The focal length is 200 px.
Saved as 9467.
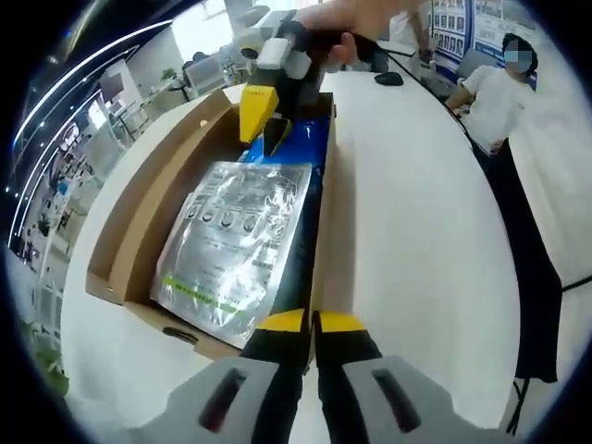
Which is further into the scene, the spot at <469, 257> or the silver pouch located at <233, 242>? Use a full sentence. Checking the spot at <469, 257> against the silver pouch located at <233, 242>, the farther from the camera turns out to be the spot at <469, 257>.
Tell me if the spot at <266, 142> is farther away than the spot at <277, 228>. yes
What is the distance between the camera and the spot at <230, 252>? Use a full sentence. By my estimate, the spot at <230, 252> is 14.0 centimetres from the camera.
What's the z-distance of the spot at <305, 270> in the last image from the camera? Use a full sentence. The depth at the spot at <305, 270> in the last image is 14.8 centimetres.
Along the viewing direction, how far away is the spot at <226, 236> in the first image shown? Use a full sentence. The photo places the spot at <226, 236> in the first image shown at a depth of 14.7 centimetres.
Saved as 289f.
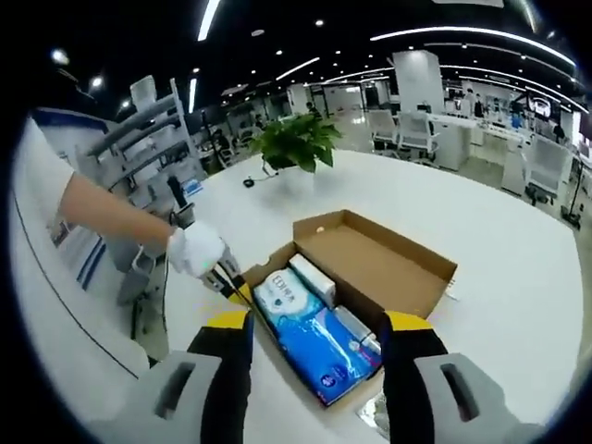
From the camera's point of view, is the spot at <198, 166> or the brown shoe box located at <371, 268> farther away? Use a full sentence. Of the brown shoe box located at <371, 268> and the spot at <198, 166>, the camera is farther from the spot at <198, 166>.
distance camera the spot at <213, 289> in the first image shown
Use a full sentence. The distance between the lens and the spot at <213, 289> in the first image shown is 12.6 centimetres.
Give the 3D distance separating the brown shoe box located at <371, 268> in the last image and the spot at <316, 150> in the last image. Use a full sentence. The brown shoe box located at <371, 268> in the last image and the spot at <316, 150> in the last image sit about 52.5 centimetres from each other.
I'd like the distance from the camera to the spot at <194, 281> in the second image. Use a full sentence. The distance between the lens and the spot at <194, 281> in the second image is 49.7 centimetres.
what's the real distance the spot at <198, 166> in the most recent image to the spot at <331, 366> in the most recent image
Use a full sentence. Measured point to point, the spot at <198, 166> in the most recent image and the spot at <331, 366> in the most recent image are 266.6 centimetres apart.
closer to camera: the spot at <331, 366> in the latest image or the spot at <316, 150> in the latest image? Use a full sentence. Of the spot at <331, 366> in the latest image and the spot at <316, 150> in the latest image, the camera is closer to the spot at <331, 366> in the latest image.
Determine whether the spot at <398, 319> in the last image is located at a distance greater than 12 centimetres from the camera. no
